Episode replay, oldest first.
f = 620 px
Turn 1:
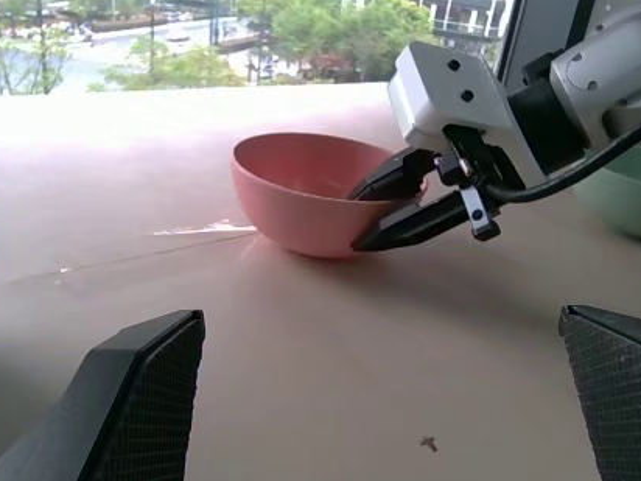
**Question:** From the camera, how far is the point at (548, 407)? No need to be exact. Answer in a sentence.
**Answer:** Relative to the camera, the point at (548, 407) sits at a depth of 29 cm.

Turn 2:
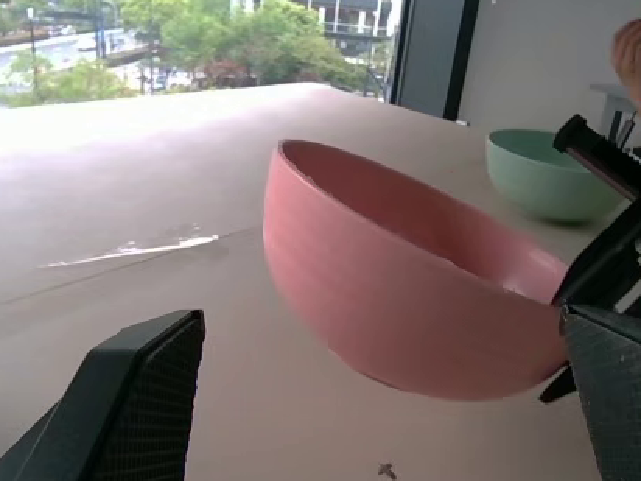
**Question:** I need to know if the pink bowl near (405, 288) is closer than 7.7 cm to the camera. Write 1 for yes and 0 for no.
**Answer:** 0

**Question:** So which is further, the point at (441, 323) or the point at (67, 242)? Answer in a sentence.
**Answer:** Checking the point at (441, 323) against the point at (67, 242), the farther from the camera turns out to be the point at (67, 242).

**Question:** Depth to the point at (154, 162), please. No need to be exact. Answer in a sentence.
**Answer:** The range from the camera to the point at (154, 162) is 58 cm.

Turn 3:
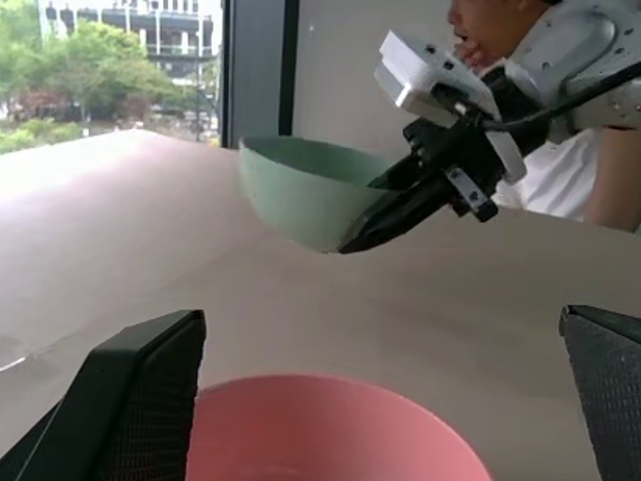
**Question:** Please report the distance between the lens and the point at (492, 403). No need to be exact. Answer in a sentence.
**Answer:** The point at (492, 403) has a depth from the camera of 34 cm.

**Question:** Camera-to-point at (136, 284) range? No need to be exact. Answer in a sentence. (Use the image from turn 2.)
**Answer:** From where the picture was taken, the point at (136, 284) is about 36 cm away.

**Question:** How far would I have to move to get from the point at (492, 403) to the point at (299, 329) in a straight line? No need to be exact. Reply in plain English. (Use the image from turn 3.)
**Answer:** Straight-line distance, the point at (492, 403) to the point at (299, 329): 13 cm.

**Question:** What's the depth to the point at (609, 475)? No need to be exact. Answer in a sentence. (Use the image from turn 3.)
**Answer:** The camera sees the point at (609, 475) at a depth of 8 cm.

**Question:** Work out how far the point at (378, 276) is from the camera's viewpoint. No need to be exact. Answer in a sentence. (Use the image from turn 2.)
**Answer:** From where the picture was taken, the point at (378, 276) is about 18 cm away.

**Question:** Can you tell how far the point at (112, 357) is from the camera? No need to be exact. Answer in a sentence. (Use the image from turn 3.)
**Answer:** From where the picture was taken, the point at (112, 357) is about 8 cm away.

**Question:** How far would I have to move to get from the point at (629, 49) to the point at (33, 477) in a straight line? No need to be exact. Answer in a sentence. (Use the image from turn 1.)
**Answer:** As the crow flies, the point at (629, 49) to the point at (33, 477) is 32 cm.

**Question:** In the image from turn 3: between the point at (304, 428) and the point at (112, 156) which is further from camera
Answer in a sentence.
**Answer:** From the camera's viewpoint, the farther of the point at (304, 428) and the point at (112, 156) is the point at (112, 156).

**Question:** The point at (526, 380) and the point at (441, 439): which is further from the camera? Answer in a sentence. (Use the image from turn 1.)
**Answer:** Looking at the point at (526, 380) and the point at (441, 439), the one further back is the point at (526, 380).

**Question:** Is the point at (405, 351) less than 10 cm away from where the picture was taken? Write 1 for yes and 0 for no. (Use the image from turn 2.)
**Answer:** 0

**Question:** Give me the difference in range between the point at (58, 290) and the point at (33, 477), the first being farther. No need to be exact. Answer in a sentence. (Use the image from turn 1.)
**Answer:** Depth-wise, the point at (58, 290) exceeds the point at (33, 477) by 28 cm.

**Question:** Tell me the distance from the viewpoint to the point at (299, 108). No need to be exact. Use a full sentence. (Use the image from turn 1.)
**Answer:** The distance from the camera to the point at (299, 108) comes out to 78 cm.

